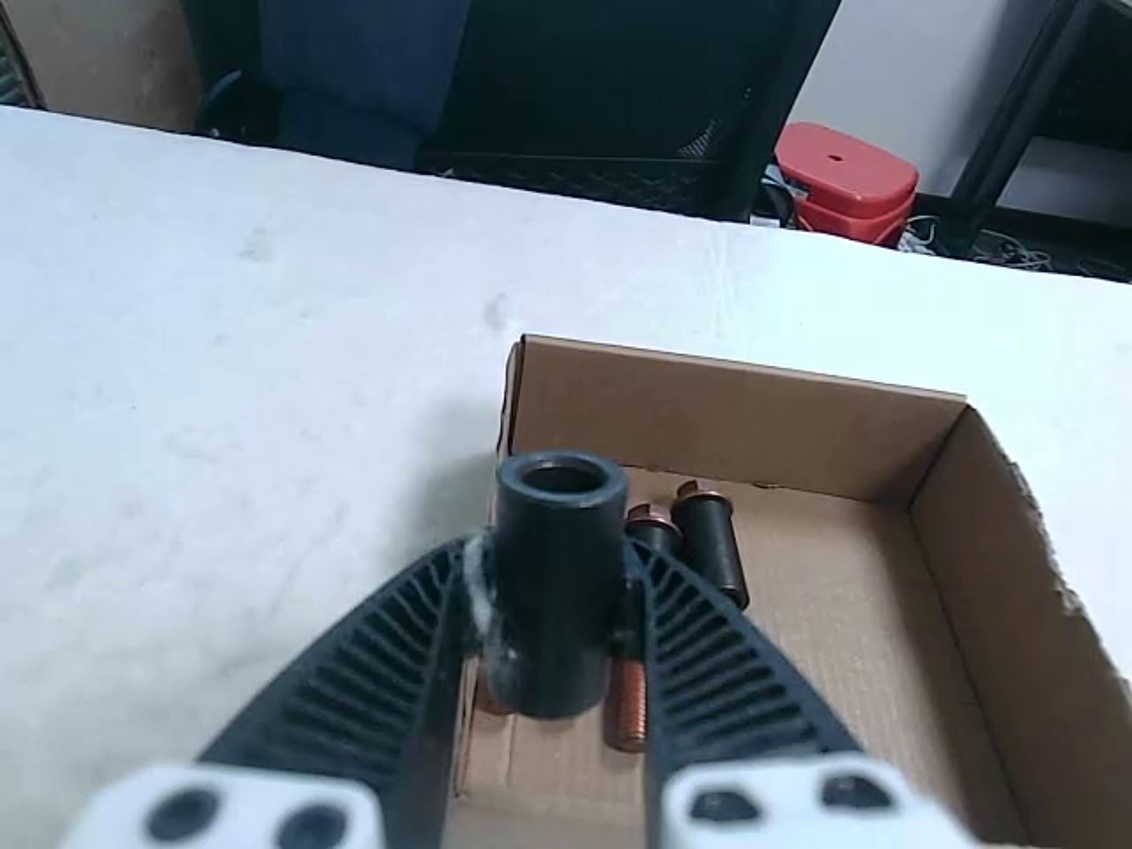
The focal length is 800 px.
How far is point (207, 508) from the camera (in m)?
0.25
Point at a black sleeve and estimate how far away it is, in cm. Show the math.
Pixel: (561, 513)
Edge pixels: (545, 451), (545, 718)
Apparent span = 718 − 451 = 267 px
Physical span ≈ 4.1 cm
Distance from the camera = focal length × physical span / apparent span = 800 × 4.1 / 267 = 12.3 cm
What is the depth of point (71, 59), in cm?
109.3
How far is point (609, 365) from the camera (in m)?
0.26
